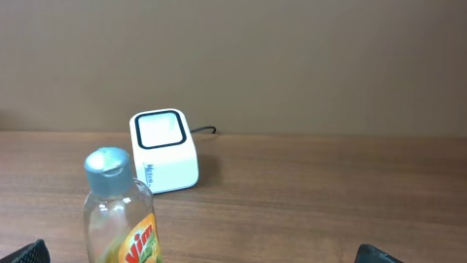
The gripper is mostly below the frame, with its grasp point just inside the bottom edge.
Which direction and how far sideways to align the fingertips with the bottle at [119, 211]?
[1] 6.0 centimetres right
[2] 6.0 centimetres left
2
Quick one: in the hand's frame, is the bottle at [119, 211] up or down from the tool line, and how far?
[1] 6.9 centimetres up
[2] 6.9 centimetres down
2
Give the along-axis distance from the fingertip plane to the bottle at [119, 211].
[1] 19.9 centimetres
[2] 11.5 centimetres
2
